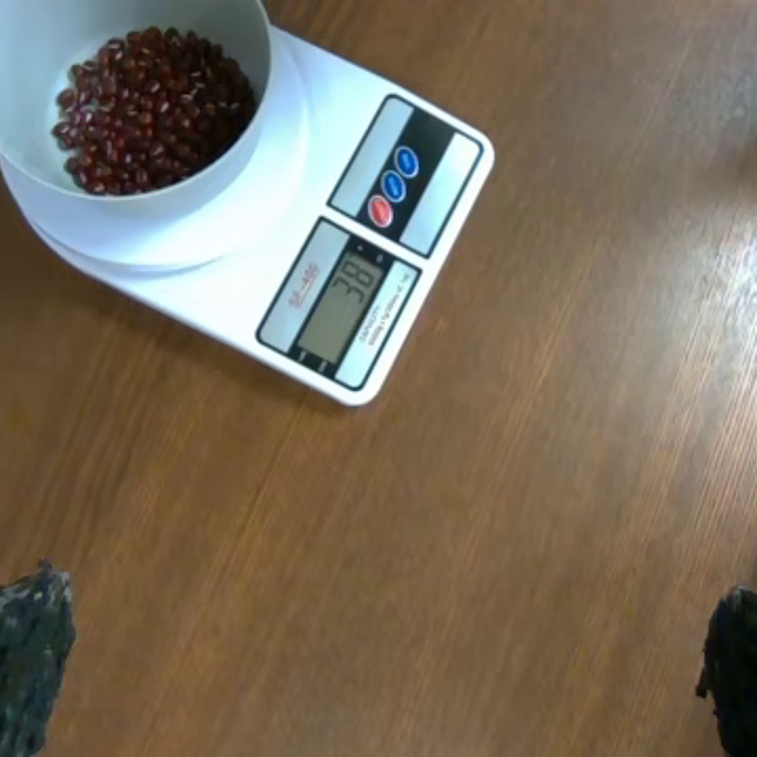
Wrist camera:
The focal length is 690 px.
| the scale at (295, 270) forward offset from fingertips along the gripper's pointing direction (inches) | 9.5 |
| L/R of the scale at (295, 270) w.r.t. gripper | left |
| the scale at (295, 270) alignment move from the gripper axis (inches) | 1.9 left; 0.9 down |
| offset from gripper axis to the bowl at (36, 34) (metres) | 0.156 left; 0.078 up |
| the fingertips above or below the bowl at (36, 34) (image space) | below |
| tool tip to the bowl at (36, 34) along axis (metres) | 0.254 |
